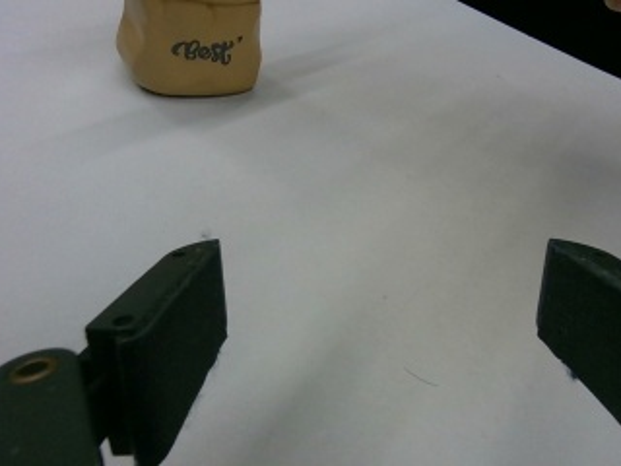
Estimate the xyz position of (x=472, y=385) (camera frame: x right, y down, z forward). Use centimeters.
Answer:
(6.5, 6.1, 16.3)

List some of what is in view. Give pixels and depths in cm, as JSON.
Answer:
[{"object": "cup", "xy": [191, 49], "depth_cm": 24.1}]

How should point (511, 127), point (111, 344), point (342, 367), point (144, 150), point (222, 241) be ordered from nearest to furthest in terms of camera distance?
point (111, 344) < point (342, 367) < point (222, 241) < point (144, 150) < point (511, 127)

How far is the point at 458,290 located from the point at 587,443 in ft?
0.257

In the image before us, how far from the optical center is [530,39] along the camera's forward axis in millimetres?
482

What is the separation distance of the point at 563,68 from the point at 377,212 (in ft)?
1.188

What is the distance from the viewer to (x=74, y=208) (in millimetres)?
194

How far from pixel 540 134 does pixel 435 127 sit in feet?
0.313

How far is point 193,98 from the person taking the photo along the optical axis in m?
0.271

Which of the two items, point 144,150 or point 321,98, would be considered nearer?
point 144,150

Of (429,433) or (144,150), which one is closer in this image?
(429,433)

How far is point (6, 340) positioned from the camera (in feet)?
0.493

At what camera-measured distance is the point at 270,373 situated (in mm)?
155

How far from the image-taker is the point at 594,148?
321mm

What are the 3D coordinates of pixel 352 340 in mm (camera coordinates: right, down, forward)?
(17, 44, 170)

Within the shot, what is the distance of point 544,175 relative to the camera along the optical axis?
0.280m

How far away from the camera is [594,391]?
3.12 inches

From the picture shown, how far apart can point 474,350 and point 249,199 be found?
128 millimetres
